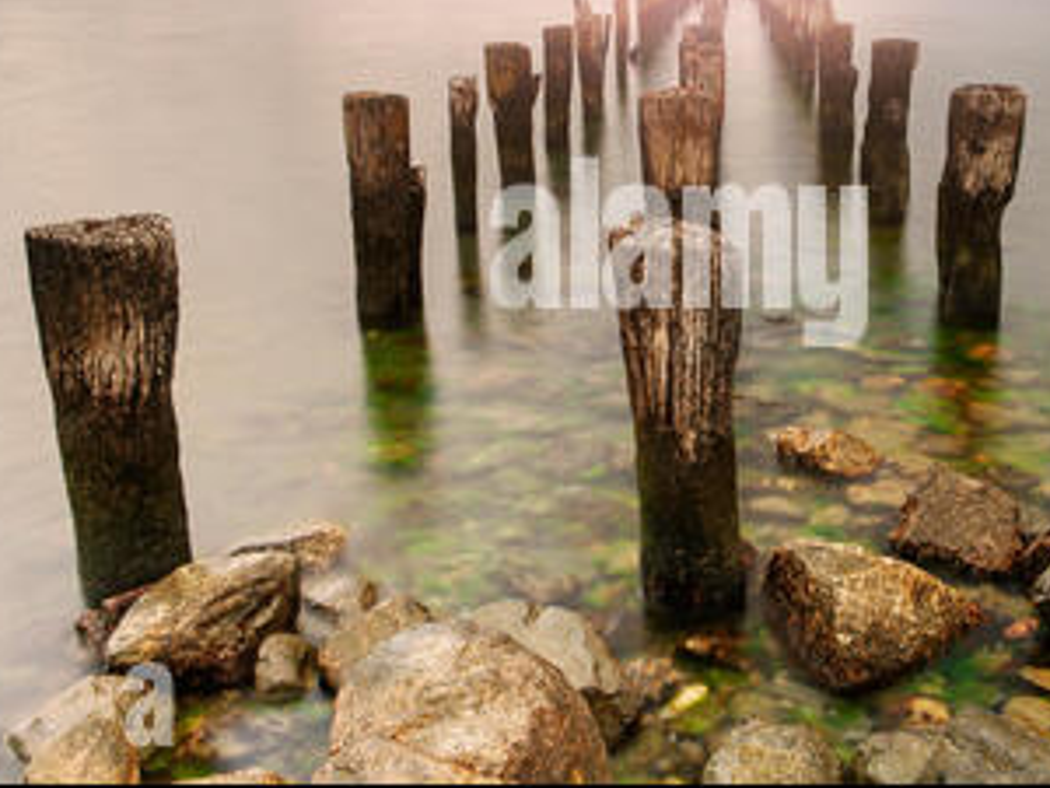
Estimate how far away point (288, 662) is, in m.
4.54
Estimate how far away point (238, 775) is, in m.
3.62
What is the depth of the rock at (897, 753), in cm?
376.8
